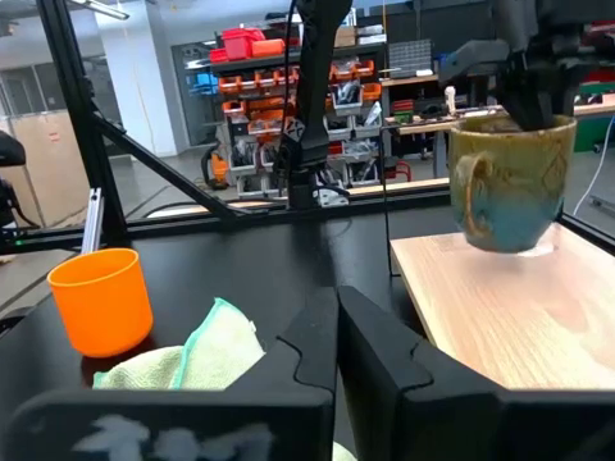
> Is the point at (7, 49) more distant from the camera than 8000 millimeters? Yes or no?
no
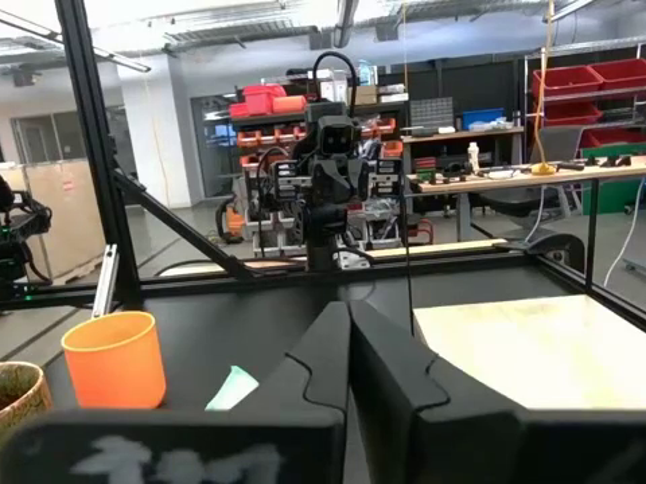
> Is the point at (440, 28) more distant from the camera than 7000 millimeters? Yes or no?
no
